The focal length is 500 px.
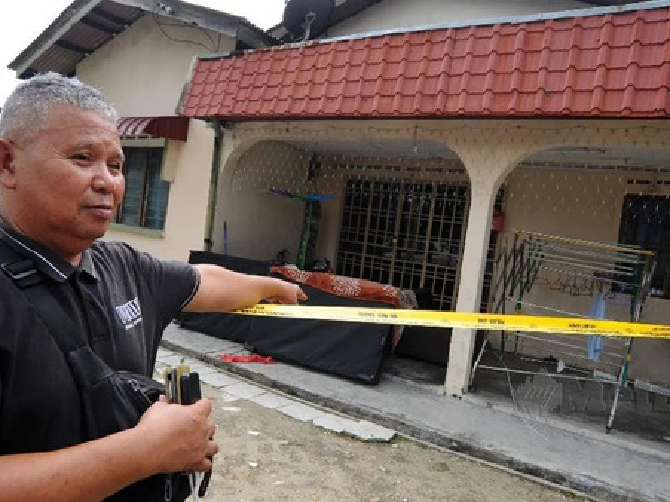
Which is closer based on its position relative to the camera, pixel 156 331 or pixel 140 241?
pixel 156 331

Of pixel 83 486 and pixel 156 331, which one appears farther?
pixel 156 331

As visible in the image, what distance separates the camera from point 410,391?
533 centimetres

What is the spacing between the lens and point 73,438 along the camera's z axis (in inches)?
38.7

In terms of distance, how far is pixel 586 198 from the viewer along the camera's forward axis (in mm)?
7089

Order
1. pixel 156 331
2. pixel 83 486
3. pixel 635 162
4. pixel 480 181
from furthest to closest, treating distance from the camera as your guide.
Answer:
1. pixel 635 162
2. pixel 480 181
3. pixel 156 331
4. pixel 83 486

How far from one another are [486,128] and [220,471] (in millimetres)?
3930

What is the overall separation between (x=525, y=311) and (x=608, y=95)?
3830 mm

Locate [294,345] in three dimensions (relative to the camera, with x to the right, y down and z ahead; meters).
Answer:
(-0.47, 1.10, 5.78)

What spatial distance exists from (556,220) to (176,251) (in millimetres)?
5520

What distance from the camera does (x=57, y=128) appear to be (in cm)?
107

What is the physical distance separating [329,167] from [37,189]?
798 cm

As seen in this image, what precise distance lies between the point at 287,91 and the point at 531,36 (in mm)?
2539

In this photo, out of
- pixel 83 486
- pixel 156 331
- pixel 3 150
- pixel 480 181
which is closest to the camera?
pixel 83 486

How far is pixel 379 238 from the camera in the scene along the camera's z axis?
8642mm

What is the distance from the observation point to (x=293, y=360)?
5726mm

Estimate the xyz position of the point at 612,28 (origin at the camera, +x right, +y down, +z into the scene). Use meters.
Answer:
(2.24, -1.80, 4.22)

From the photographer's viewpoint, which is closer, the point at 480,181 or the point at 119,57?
the point at 480,181

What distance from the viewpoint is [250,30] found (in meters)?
6.72

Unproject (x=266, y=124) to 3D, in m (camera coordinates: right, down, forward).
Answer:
(-0.90, -1.65, 6.44)

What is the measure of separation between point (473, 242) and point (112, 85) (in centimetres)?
696

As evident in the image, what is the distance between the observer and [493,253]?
25.2 feet

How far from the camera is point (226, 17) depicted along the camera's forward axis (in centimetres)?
654
